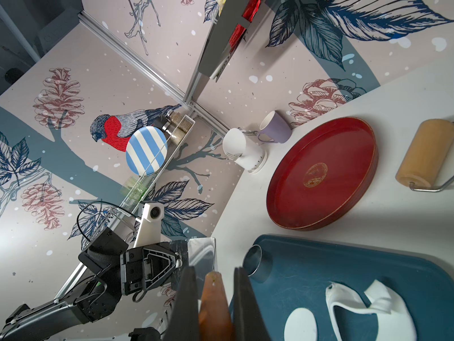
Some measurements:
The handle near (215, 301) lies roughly 0.02 m from the fingertips.
